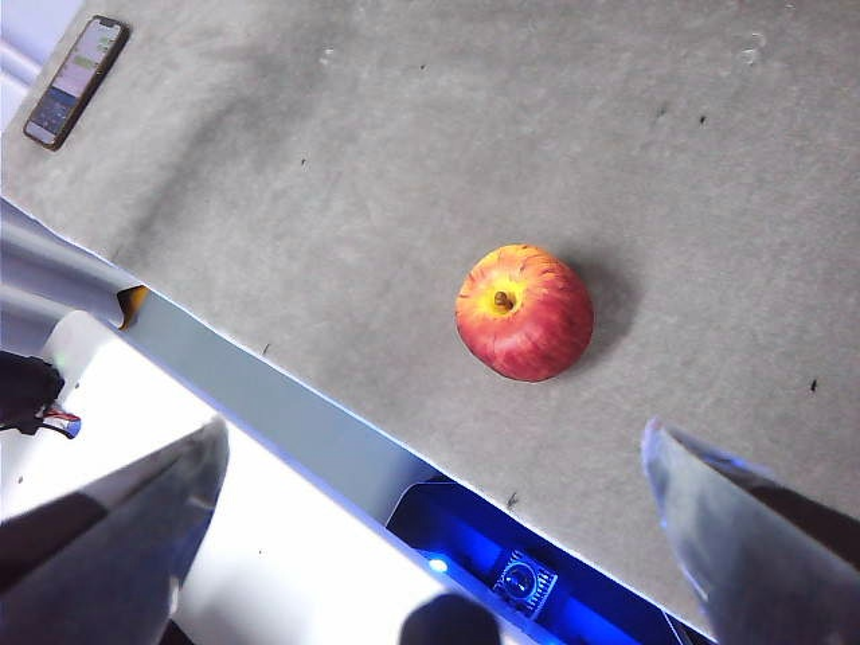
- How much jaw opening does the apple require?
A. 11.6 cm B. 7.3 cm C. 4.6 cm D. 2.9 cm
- B
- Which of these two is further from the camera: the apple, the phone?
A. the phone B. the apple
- A
